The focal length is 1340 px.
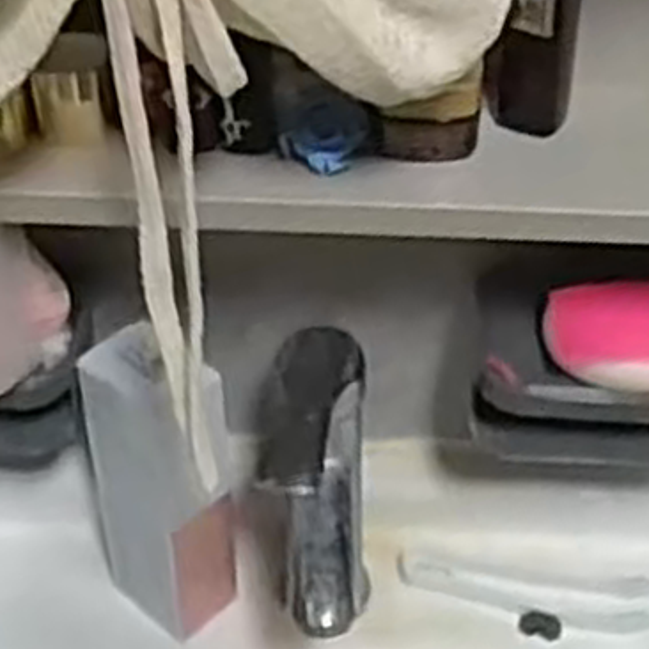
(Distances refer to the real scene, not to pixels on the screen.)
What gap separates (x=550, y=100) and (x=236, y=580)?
33.5 centimetres

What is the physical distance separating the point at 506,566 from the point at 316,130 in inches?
13.16

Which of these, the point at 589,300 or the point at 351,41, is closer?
the point at 351,41

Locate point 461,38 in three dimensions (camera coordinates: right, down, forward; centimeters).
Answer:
(4.5, -9.4, 43.5)

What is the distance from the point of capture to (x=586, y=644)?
0.726 m

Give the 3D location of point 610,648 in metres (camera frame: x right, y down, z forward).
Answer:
(0.154, 0.174, 0.724)

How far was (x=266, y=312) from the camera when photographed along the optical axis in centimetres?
71.3

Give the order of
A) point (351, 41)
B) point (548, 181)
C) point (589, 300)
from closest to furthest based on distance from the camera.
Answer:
point (351, 41) → point (589, 300) → point (548, 181)

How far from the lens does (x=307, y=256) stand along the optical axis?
70.7cm

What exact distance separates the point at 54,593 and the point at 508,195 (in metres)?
0.336

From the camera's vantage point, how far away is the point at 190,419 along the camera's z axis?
53.2 centimetres

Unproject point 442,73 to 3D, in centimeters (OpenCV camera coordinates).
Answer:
(3.9, -8.4, 44.2)

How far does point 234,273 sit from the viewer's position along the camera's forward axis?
2.292ft

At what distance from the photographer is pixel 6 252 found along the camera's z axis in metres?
0.592

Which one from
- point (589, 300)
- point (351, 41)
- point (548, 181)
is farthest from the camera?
point (548, 181)

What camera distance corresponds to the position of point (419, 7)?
424mm

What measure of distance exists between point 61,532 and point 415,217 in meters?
0.346

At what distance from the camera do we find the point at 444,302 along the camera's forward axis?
727mm

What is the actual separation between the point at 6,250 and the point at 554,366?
0.825 feet

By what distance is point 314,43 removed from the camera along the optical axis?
0.418 metres

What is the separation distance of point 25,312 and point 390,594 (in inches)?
10.16

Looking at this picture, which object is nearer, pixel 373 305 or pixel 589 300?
pixel 589 300

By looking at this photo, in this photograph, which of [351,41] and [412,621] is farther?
[412,621]
